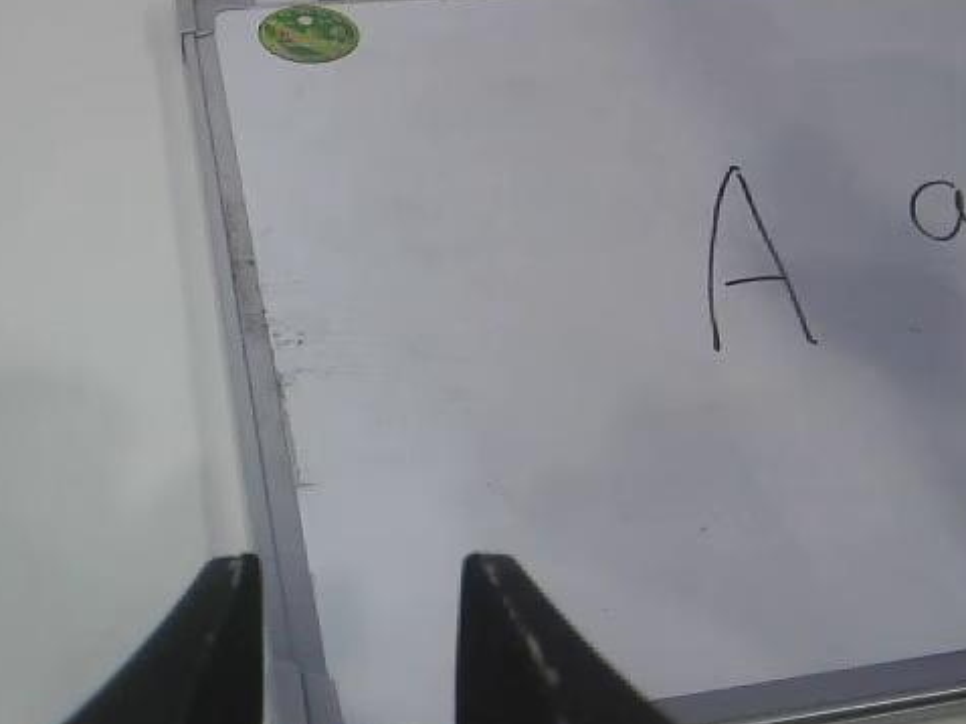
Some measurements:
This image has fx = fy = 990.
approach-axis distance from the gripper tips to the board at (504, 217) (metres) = 0.348
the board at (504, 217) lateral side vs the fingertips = right
